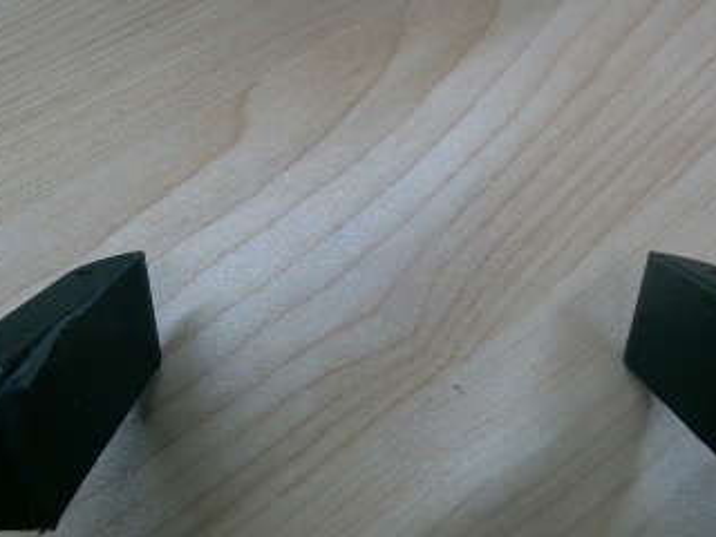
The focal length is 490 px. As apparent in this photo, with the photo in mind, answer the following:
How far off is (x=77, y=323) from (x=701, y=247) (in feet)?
0.447

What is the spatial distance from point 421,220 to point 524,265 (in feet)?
0.089

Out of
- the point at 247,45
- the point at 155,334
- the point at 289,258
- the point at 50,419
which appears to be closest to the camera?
the point at 50,419

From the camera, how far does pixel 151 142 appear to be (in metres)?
0.132

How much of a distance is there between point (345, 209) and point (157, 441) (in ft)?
0.224

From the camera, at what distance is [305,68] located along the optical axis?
0.144 m

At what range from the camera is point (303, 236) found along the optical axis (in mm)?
120

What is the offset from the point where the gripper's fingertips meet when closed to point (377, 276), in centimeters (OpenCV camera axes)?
(-0.4, 0.0, 0.4)

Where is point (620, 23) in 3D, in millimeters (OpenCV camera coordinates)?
(83, -78, 154)

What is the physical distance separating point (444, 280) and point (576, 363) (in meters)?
0.034

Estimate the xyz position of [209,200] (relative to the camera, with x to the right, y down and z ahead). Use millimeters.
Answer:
(-38, -18, 124)

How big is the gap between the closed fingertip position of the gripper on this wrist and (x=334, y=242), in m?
0.018

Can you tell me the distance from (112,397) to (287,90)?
3.88 inches

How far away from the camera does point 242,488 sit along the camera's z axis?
9.7cm

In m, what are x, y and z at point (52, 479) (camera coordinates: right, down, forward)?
(-0.039, 0.027, 0.061)

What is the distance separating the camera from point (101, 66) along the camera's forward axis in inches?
5.64

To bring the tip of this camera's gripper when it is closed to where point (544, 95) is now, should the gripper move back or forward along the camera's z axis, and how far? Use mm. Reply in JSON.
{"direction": "forward", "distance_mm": 29}

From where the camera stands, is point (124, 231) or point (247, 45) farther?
point (247, 45)

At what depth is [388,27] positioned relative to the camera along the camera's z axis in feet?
0.497

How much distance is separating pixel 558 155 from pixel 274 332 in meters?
0.089

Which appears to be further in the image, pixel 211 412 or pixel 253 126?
pixel 253 126

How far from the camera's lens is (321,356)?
0.354ft

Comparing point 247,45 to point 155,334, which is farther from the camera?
point 247,45

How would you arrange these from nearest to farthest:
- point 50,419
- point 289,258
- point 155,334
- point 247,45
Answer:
point 50,419 < point 155,334 < point 289,258 < point 247,45

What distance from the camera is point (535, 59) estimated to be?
0.147m

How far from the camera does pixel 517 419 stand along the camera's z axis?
0.103 metres

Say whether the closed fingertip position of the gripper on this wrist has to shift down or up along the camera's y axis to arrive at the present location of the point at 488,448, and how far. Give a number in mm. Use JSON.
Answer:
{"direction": "down", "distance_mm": 35}
